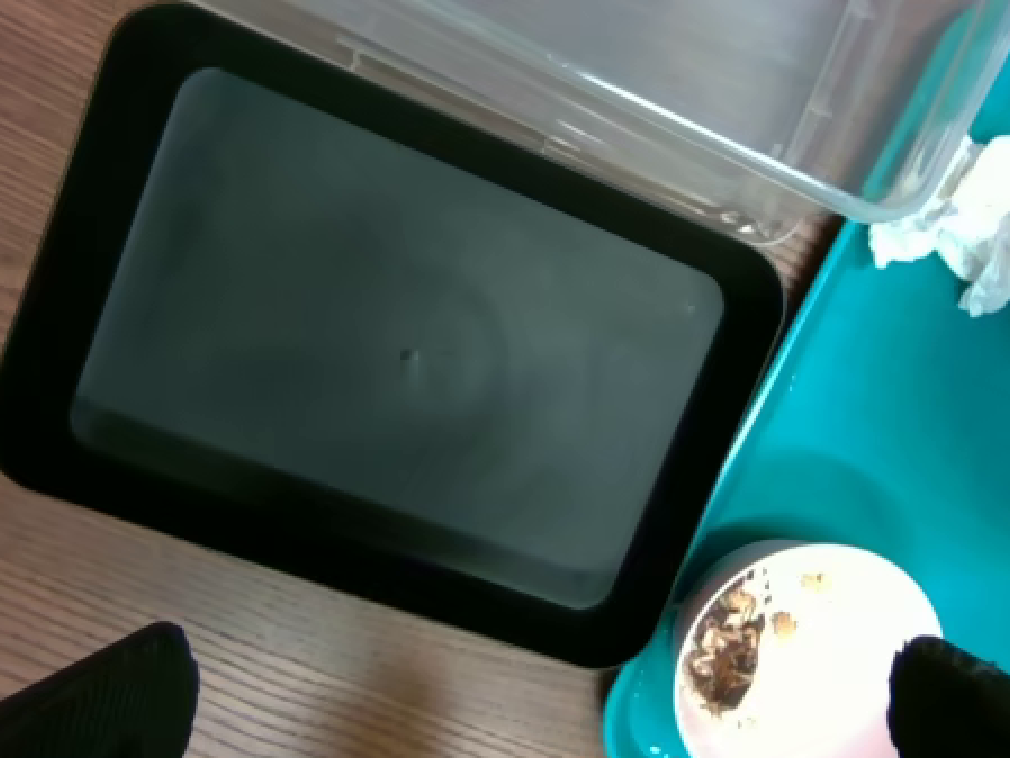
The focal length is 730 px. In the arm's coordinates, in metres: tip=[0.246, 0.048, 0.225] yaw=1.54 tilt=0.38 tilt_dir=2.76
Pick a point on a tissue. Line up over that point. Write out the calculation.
Tissue: at (981, 223)
Going straight down, the gripper lands at: (475, 431)
Error right in the picture ≈ 0.216 m
Error up in the picture ≈ 0.092 m
Picture right, in the arm's axes = (cos(yaw), sin(yaw)) = (cos(1.54), sin(1.54)) = (0.031, 1.000)
Picture up, in the arm's axes = (-sin(yaw), cos(yaw)) = (-1.000, 0.031)
Move = error right * picture right + error up * picture up = 0.216 * (0.031, 1.000) + 0.092 * (-1.000, 0.031) = (-0.085, 0.219) m
New position = tip + move = (0.246, 0.048) + (-0.085, 0.219) = (0.161, 0.267) m
Distance to move = sqrt((-0.085)^2 + 0.219^2) = 0.235 m
Lined up to begin with (within 0.02 m)? 0.235 >= 0.02, so no
